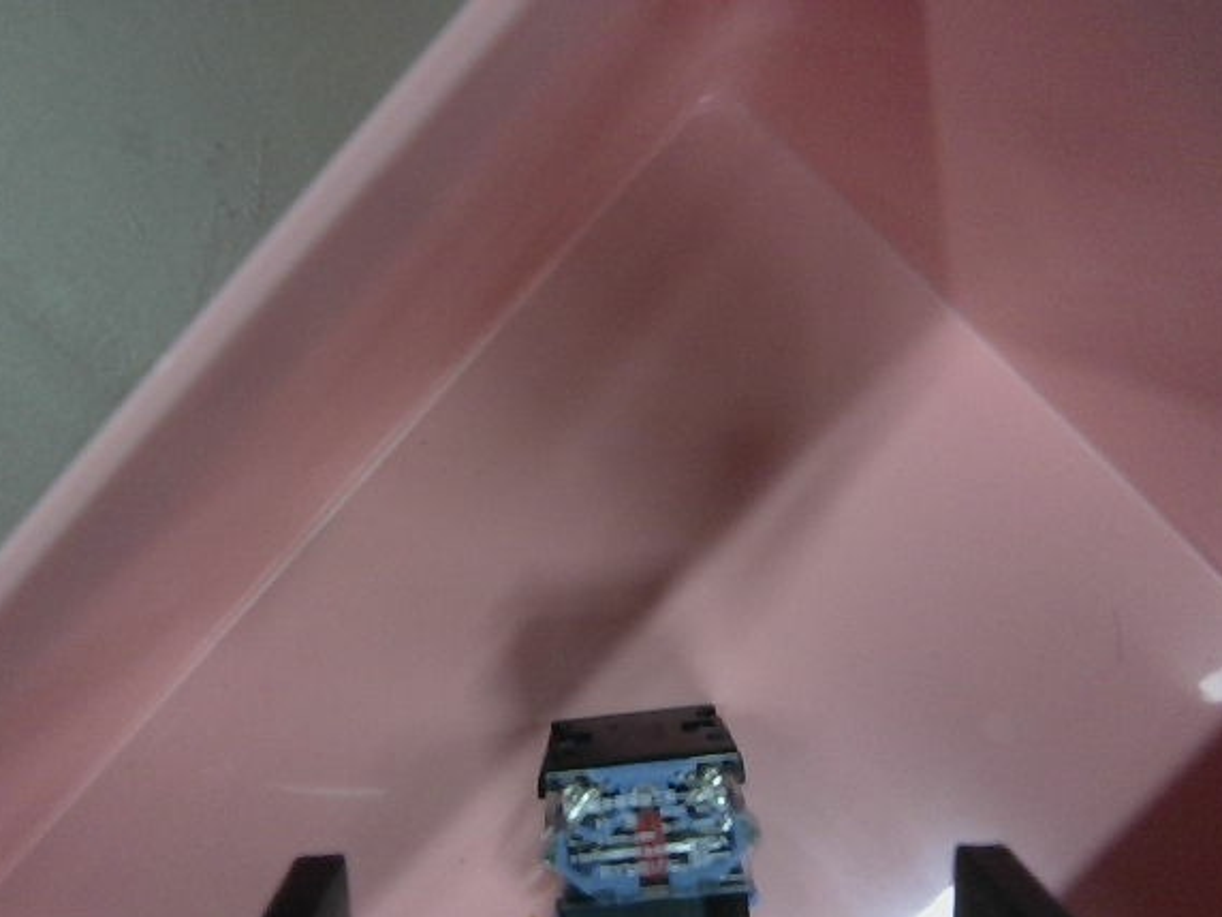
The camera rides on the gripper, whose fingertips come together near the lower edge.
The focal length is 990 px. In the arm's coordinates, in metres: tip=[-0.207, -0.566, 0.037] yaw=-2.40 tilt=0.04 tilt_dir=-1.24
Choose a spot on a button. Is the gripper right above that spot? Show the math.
Button: pixel (646, 845)
Going straight down, the gripper lands at: (641, 860)
Offset right in the picture ~ 0.001 m
Offset up in the picture ~ 0.002 m
Picture right, in the arm's axes = (cos(yaw), sin(yaw)) = (cos(-2.40), sin(-2.40)) = (-0.737, -0.675)
Picture up, in the arm's axes = (-sin(yaw), cos(yaw)) = (0.675, -0.737)
Move = offset right * picture right + offset up * picture up = 0.001 * (-0.737, -0.675) + 0.002 * (0.675, -0.737) = (0.001, -0.002) m
Goal = tip + move = (-0.207, -0.566) + (0.001, -0.002) = (-0.206, -0.568) m
Distance to move = sqrt(0.001**2 + (-0.002)**2) = 0.002 m
Lined up (within 0.02 m)? 0.002 < 0.02, so yes
